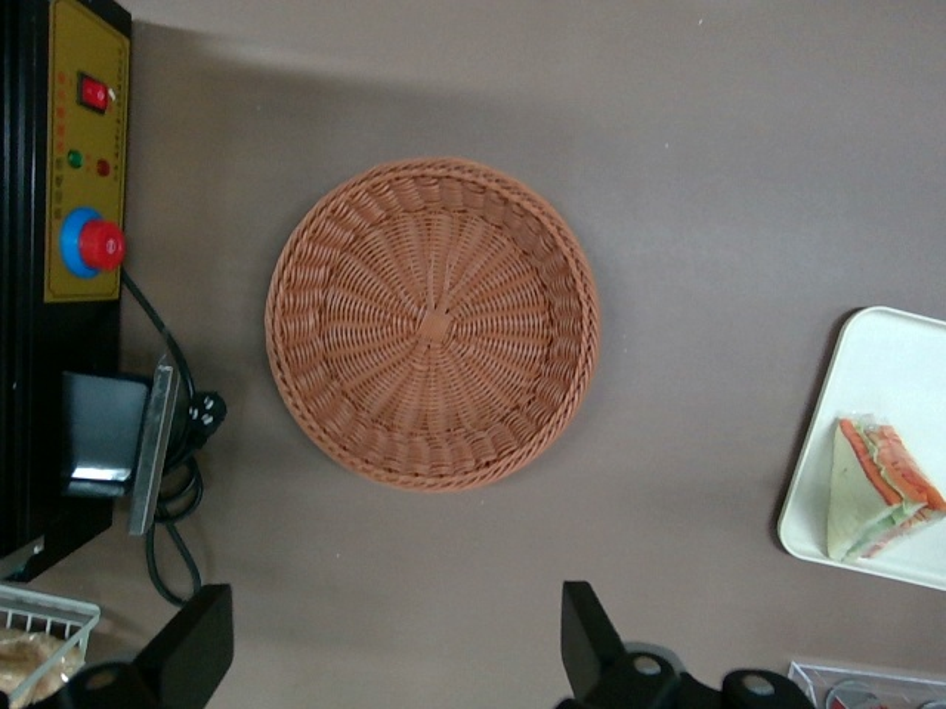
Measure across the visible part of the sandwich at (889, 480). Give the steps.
True size ≈ 11.4 cm
Edge pixels: (884, 547), (893, 429)
Apparent size = √((893 - 884)² + (547 - 429)²) = 118 px
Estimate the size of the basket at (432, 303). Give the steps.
True size ≈ 29.2 cm
Edge pixels: (432, 158), (432, 491)
Apparent size = 491 - 158 = 333 px
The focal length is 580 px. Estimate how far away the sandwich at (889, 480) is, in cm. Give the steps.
Depth = focal length × true size / apparent size = 580 × 11.4 / 118 = 56.0 cm
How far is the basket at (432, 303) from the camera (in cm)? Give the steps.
Depth = focal length × true size / apparent size = 580 × 29.2 / 333 = 50.9 cm
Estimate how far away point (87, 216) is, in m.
0.456
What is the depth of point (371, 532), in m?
0.582
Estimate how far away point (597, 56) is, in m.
0.524
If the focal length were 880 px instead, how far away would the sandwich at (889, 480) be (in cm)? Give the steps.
Depth = focal length × true size / apparent size = 880 × 11.4 / 118 = 85.0 cm
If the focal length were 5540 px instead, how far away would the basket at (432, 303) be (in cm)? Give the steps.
Depth = focal length × true size / apparent size = 5540 × 29.2 / 333 = 485.8 cm
